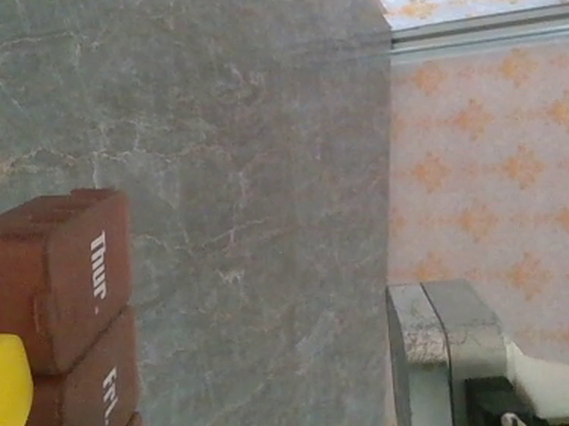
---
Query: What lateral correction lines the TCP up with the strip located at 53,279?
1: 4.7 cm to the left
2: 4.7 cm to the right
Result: 1
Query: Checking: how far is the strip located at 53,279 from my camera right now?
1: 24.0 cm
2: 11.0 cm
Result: 2
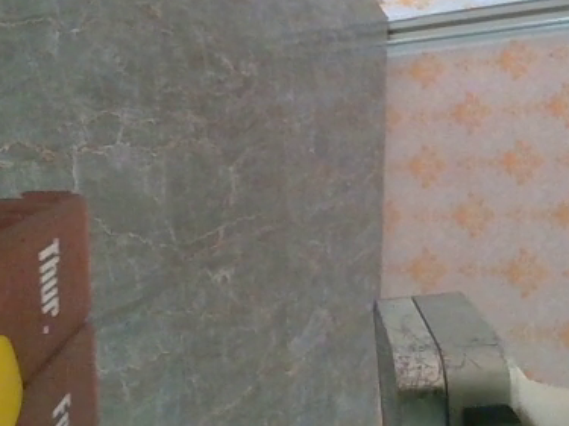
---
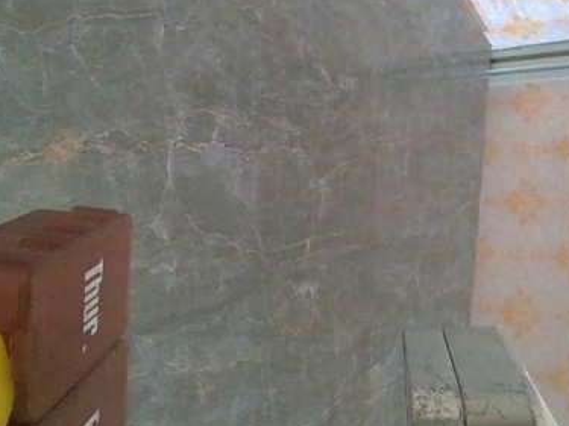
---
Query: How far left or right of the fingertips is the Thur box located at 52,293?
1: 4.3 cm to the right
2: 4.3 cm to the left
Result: 2
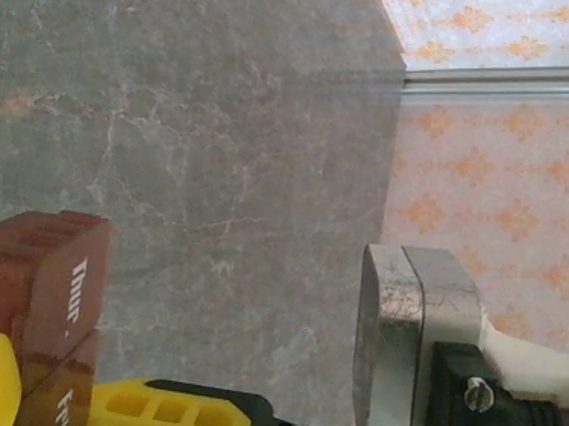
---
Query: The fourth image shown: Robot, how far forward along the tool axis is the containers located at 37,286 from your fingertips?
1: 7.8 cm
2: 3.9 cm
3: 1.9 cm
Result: 3
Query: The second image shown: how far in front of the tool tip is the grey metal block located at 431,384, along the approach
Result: 1.0 cm
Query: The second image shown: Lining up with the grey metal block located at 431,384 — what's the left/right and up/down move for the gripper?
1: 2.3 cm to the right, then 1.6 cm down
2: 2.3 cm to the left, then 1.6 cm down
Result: 1
